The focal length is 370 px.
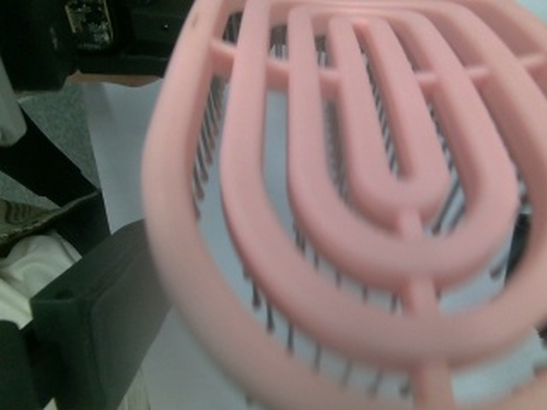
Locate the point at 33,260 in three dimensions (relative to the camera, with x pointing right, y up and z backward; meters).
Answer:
(-0.223, -0.052, -0.366)

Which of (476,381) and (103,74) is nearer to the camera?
(103,74)

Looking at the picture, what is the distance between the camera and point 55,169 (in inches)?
18.37

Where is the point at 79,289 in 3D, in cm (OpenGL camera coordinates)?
(-3.7, -1.6, -7.4)

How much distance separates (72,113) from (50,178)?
0.867 m

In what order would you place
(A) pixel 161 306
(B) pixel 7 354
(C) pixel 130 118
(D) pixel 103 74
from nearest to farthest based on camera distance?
(B) pixel 7 354 < (A) pixel 161 306 < (D) pixel 103 74 < (C) pixel 130 118

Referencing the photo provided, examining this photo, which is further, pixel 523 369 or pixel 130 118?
pixel 130 118

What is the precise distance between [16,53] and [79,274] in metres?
0.061

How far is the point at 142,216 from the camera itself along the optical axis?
0.832 ft

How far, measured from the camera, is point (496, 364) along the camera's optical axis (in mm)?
178

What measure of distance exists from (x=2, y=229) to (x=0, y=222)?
0.032 m

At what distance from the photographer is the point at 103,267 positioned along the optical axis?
0.269ft

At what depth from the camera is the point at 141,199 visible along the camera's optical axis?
258 millimetres

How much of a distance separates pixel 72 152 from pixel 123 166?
1.041 metres

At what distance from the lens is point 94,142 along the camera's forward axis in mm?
282

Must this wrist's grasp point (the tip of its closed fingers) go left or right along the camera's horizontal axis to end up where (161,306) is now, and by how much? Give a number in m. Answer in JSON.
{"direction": "left", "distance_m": 0.047}

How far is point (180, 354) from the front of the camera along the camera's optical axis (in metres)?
0.219

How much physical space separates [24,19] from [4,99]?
0.023 meters

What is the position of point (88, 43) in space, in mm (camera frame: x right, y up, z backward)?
(-59, 51, -123)

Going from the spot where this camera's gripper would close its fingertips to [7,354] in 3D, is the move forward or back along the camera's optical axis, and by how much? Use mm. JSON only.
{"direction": "back", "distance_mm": 46}

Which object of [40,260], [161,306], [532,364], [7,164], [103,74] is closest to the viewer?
[161,306]

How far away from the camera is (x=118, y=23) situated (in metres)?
0.120

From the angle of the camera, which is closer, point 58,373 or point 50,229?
point 58,373

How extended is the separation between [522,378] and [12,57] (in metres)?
0.237

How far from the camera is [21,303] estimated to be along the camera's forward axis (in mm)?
319

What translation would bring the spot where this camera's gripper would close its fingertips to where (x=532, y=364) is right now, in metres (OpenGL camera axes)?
(0.109, -0.073, -0.061)

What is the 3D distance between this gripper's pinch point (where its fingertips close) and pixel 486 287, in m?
0.126
